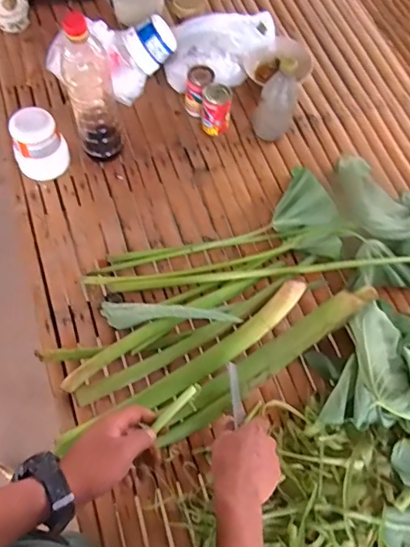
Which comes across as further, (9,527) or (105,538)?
(105,538)

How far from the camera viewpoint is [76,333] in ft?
2.500

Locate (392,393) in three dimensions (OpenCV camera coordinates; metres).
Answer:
(0.255, 0.163, 0.639)

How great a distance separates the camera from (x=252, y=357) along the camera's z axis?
2.402ft

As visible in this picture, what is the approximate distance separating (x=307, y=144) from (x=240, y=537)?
2.365ft

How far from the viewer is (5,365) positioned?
60.65 inches

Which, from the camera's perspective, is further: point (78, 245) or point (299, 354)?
point (78, 245)

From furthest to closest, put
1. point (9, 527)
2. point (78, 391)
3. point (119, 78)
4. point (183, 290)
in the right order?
point (119, 78), point (183, 290), point (78, 391), point (9, 527)

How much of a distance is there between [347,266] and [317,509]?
0.378 meters

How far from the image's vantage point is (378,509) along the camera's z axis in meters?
0.638

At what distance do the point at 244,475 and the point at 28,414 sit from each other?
117.4 cm

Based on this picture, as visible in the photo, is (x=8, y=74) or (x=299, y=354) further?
(x=8, y=74)

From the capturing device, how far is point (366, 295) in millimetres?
745

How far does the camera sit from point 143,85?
94.6 cm

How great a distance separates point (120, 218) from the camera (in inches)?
33.50

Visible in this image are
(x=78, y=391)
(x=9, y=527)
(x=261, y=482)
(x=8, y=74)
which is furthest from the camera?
(x=8, y=74)

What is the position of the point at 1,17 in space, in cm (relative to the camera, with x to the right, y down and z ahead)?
(-42.9, -54.1, 99.0)

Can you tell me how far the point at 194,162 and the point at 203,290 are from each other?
270 mm

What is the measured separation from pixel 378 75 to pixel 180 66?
1.416 ft

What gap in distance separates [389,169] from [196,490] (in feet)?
2.235

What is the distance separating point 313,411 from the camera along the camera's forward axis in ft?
2.273

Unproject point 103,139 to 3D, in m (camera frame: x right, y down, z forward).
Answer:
(-0.186, -0.245, 0.858)

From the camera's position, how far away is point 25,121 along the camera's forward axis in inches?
31.19
